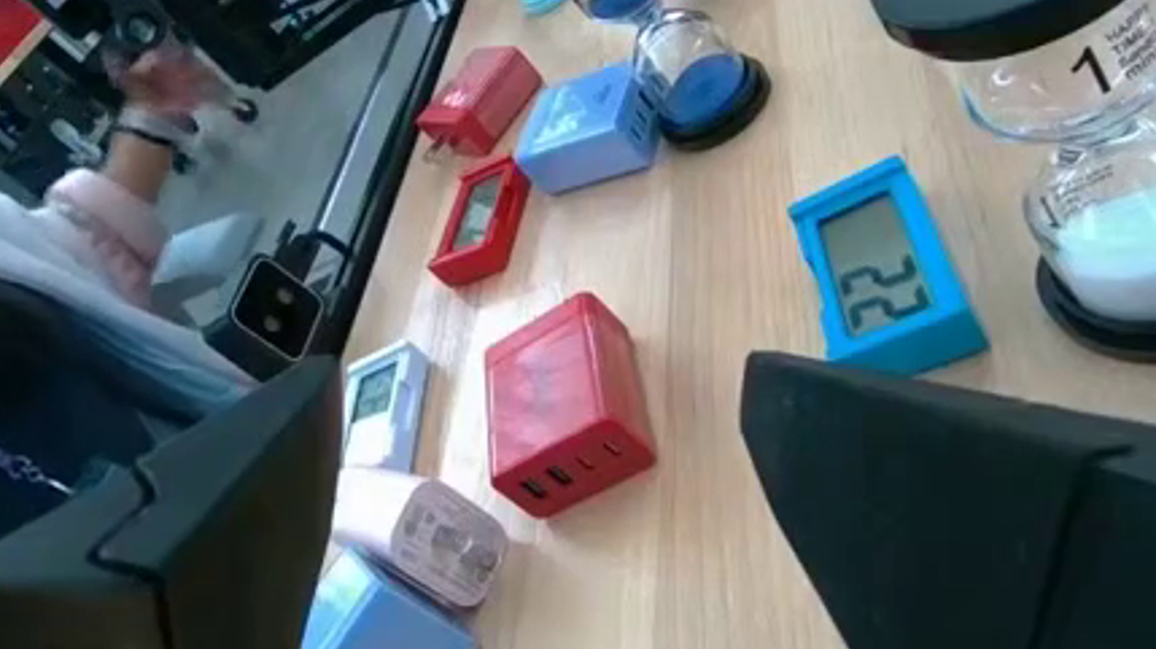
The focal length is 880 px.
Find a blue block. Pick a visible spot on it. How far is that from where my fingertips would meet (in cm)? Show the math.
Where the fingertips would meet: at (555, 394), depth ≈ 10.9 cm
Blue block: at (591, 133), depth ≈ 35.3 cm
Ahead = object depth - fingertip depth = 35.3 - 10.9 = 24.4 cm
Right of the fingertips ≈ 3.8 cm
Down from the fingertips ≈ -6.3 cm
Distance = √(ahead² + right² + down²) = √(24.4² + 3.8² + (-6.3)²) = 25.5 cm
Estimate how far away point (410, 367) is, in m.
0.362
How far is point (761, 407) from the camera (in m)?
0.102
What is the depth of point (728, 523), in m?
0.229
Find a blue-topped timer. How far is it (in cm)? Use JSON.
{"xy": [901, 329], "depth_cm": 21.3}
